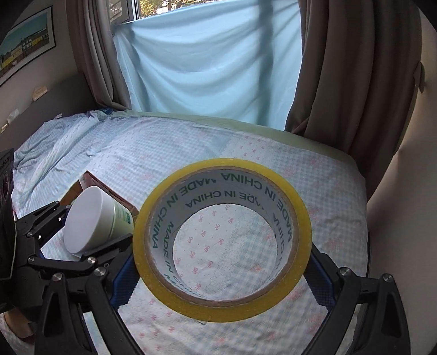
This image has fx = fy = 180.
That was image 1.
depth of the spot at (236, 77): 80.5 cm.
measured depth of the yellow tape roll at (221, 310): 5.9 cm.
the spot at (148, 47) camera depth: 84.1 cm.
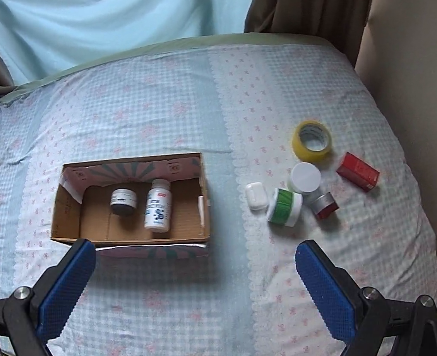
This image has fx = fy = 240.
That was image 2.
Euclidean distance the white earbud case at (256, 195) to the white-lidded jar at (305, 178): 11.1 cm.
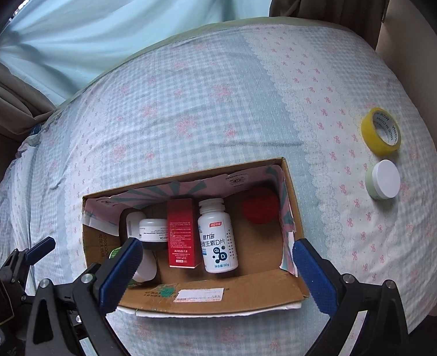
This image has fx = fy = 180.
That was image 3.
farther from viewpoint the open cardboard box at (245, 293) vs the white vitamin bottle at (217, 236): The white vitamin bottle.
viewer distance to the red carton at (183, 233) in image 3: 24.5 cm.
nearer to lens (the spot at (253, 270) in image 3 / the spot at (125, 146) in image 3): The spot at (253, 270) in image 3.
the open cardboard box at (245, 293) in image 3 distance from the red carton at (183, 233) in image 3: 12.1 cm.
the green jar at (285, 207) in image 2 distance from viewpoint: 42.8 cm.
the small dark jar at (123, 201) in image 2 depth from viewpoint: 45.4 cm.
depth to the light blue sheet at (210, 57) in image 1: 76.9 cm.
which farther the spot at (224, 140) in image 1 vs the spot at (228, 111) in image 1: The spot at (228, 111) in image 1.
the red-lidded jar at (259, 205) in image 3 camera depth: 23.5 cm.
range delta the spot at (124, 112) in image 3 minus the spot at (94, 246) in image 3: 15.6 cm.
